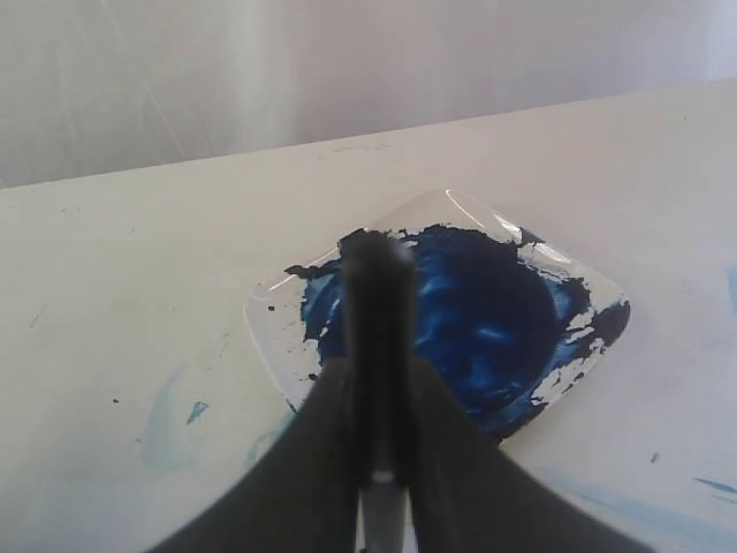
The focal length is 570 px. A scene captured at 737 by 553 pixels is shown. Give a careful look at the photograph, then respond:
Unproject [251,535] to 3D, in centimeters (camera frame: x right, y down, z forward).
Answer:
(-1.3, 3.1, 6.4)

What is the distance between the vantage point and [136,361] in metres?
0.490

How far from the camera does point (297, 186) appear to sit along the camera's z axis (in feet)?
2.132

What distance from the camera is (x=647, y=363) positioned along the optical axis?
1.265ft

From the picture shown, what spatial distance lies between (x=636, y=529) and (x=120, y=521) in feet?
1.045

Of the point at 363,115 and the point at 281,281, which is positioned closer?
the point at 281,281

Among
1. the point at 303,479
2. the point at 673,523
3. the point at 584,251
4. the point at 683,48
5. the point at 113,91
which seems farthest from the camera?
the point at 113,91

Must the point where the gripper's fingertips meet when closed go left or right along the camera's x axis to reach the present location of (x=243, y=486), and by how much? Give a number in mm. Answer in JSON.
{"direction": "left", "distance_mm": 18}

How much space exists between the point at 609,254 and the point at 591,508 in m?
0.215

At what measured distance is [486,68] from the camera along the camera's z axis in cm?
71.7

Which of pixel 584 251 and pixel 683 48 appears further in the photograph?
pixel 683 48

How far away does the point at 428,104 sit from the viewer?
2.474 feet

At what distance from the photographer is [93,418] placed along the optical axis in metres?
0.452

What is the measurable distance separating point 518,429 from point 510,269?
0.484 feet

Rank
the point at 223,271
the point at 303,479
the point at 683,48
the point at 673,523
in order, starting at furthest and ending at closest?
the point at 683,48 → the point at 223,271 → the point at 673,523 → the point at 303,479

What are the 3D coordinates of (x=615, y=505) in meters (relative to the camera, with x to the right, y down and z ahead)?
(0.139, 0.143, 0.322)

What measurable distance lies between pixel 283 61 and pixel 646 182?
0.456m

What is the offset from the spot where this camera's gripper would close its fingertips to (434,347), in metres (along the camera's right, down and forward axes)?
(0.049, 0.038, 0.305)

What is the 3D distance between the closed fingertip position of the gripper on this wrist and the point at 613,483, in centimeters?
27.3

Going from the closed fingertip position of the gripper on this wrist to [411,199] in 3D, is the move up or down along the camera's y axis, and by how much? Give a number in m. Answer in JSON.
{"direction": "up", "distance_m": 0.087}

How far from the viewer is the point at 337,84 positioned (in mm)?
745

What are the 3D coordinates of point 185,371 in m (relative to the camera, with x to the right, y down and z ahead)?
(-0.149, 0.099, 0.469)

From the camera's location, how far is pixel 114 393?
1.536 feet

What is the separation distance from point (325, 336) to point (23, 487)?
243 millimetres

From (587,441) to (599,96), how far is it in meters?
0.516

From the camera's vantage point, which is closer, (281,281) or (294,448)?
(294,448)

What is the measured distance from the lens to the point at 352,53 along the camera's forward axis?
716 mm
